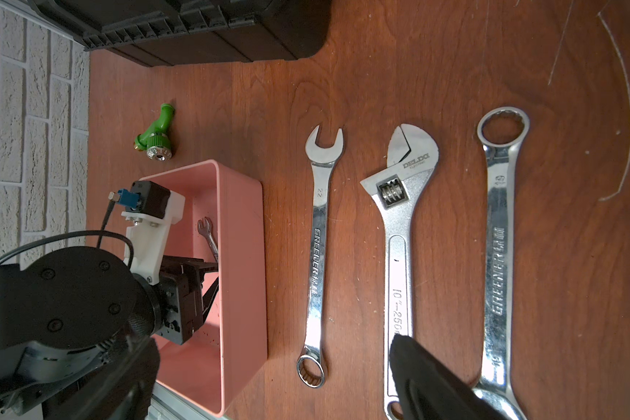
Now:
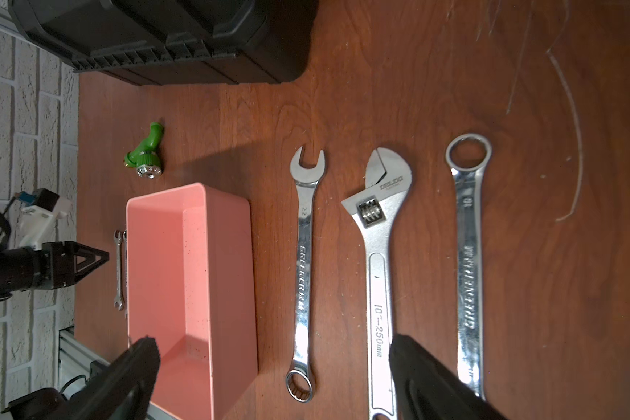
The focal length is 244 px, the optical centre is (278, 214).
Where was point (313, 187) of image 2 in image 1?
[330, 168]
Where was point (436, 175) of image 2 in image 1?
[465, 154]
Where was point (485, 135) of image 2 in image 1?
[522, 109]
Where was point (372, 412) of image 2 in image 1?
[387, 399]
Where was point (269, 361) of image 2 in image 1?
[279, 345]
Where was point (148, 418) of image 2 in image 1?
[155, 400]
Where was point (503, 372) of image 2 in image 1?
[533, 362]
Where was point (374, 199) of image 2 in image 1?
[396, 179]
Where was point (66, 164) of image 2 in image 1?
[76, 148]
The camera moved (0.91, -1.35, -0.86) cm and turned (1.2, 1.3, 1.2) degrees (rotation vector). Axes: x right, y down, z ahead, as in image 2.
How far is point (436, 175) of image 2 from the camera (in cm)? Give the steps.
Match in image 1: (465, 154)
Lens distortion: small
Corrected for the turn = (465, 154) rotated by (-1.2, -1.3, -1.2) degrees = (454, 157)
Parallax in x = 454 - 436 = 18 px
Pixels from centre = 454 - 278 = 176 px
Depth = (focal length * move right - pixels from centre * move ahead) / parallax = (244 * 0.91 - 176 * (-0.86)) / 18 = (222.04 - (-151.36)) / 18 = 373.4 / 18 = 20.7 cm
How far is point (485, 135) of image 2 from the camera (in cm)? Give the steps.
Match in image 1: (522, 109)
Lens distortion: small, but non-square pixels can throw off triangulation
Estimated depth ~ 19.0 cm
